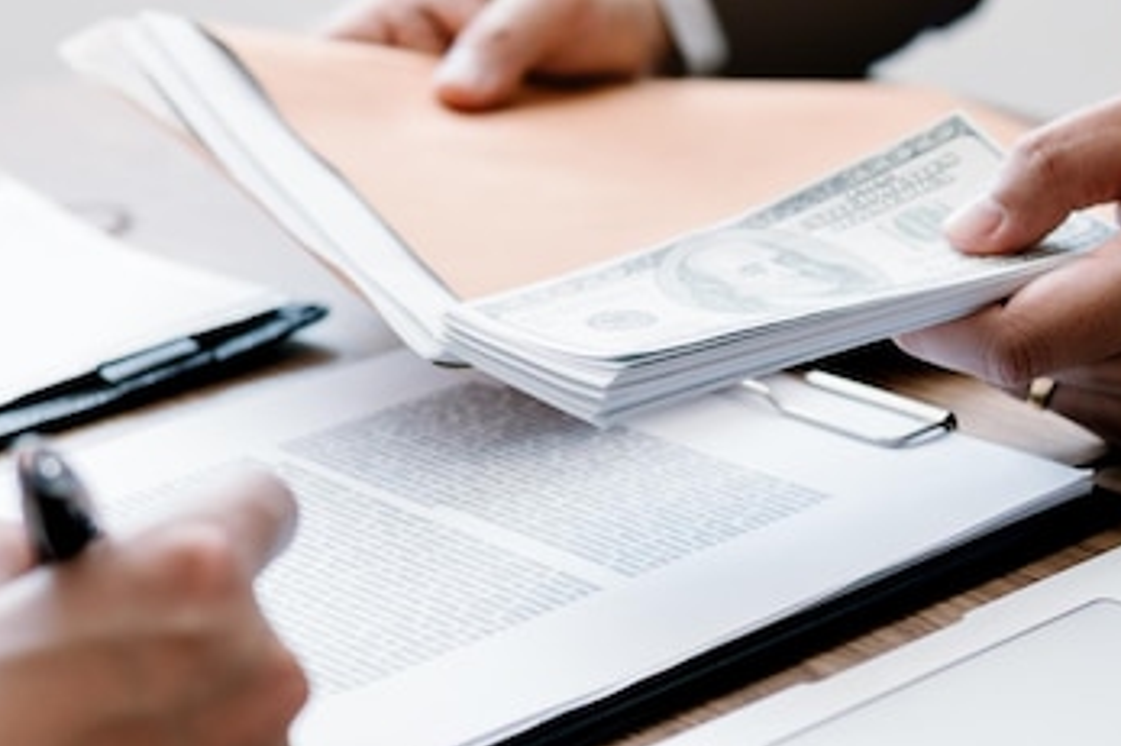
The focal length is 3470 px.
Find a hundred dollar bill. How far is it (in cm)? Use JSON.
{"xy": [786, 259], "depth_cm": 76.8}
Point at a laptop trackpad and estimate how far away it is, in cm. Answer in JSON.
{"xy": [1070, 731], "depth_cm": 63.5}
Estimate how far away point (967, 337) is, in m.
0.730
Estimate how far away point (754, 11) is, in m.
1.048
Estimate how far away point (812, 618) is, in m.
0.682
